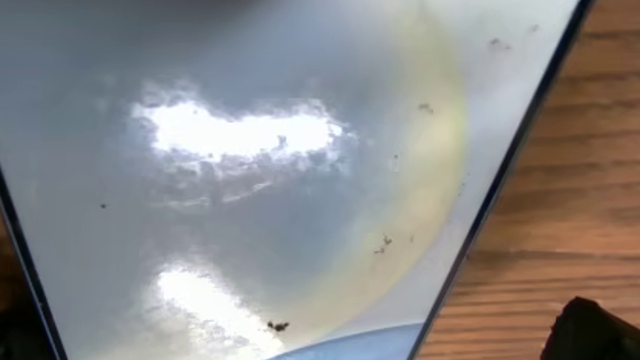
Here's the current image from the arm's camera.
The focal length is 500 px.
### From where the camera is, is the spot at <480, 135> the more distant one compared to the spot at <478, 322>? Yes or no?
No.

### How far is it from the spot at <604, 172> over to the spot at <443, 115>?
Roughly 5.0 cm.

### How far is the spot at <480, 135> from the spot at <478, 322>?
Roughly 7.4 cm.

### I'd like the distance from the camera to the spot at <368, 138>.
Roughly 6.8 cm.

### Estimate the distance that separates the spot at <608, 225> and the spot at <314, 264>.
Roughly 7.0 cm.

